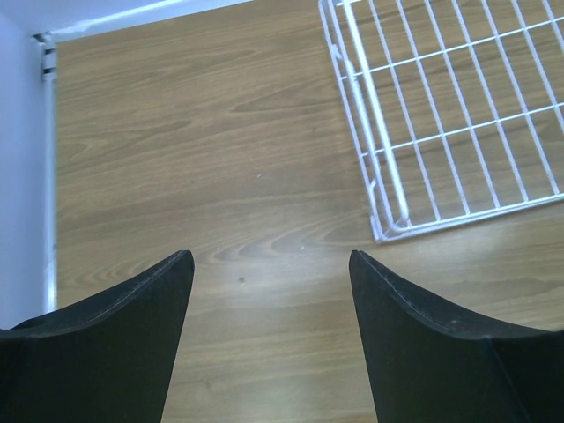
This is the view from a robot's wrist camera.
How far back from the lens is the surface at (274, 210)?
Answer:
380 mm.
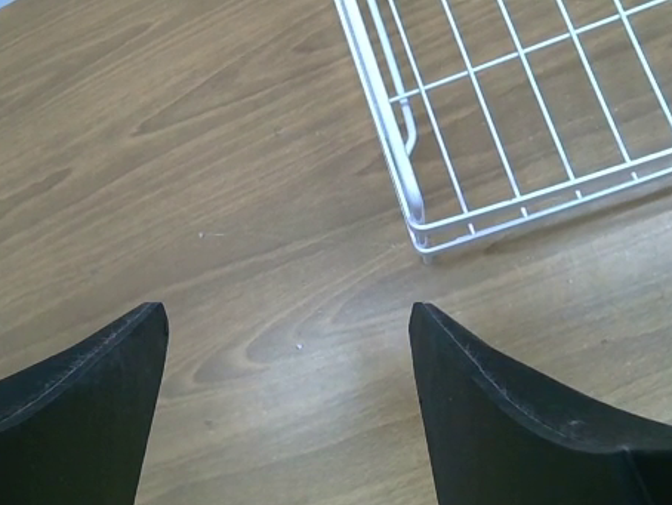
How far back from the lens is the surface at (326, 77)?
Answer:
367 mm.
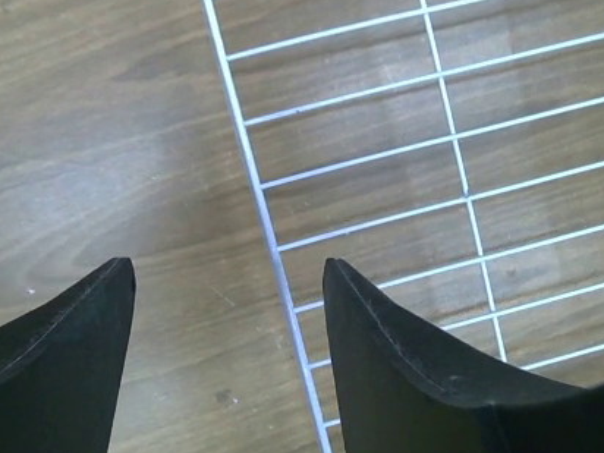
How far back from the lens is the surface at (399, 22)?
Answer:
281 mm.
